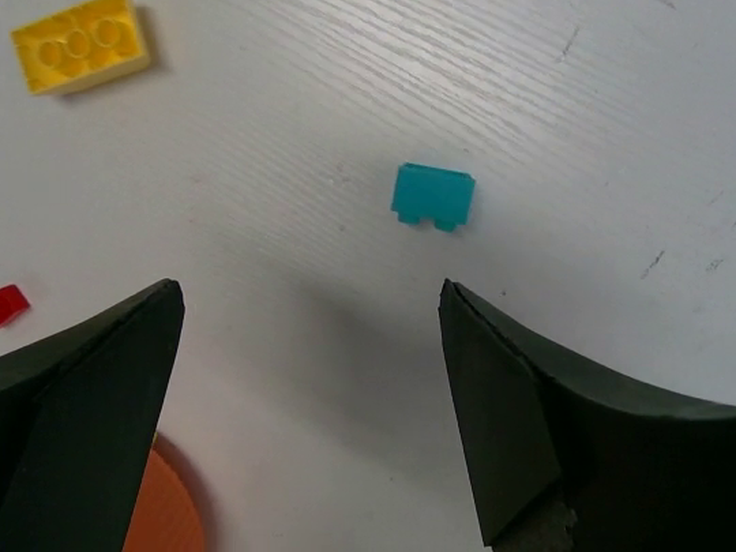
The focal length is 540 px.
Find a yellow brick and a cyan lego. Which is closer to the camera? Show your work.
Yellow brick: pixel (92, 44), depth: about 24.5 cm
Cyan lego: pixel (436, 194), depth: about 21.7 cm
Compare the depths: 21.7 < 24.5
Closer to the camera: cyan lego
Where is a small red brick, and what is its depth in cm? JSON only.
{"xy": [7, 303], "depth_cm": 29.1}
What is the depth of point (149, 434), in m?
0.124
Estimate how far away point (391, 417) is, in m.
0.271
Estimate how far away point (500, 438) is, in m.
0.096
